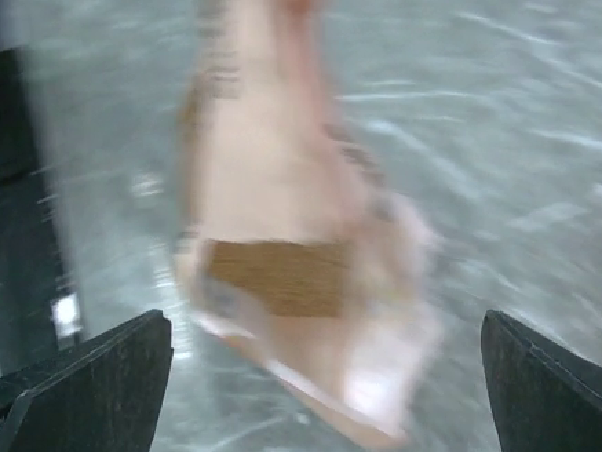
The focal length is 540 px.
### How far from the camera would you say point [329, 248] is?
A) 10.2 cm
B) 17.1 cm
B)

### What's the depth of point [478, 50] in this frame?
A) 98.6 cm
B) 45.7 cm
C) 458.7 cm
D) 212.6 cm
B)

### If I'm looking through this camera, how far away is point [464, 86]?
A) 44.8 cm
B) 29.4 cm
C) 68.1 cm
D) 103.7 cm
A)

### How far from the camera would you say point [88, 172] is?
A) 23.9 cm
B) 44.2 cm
B)

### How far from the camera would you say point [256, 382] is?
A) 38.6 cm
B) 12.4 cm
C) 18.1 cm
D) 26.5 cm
A)

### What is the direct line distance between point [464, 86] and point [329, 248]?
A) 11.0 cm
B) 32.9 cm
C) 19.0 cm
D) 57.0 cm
B)

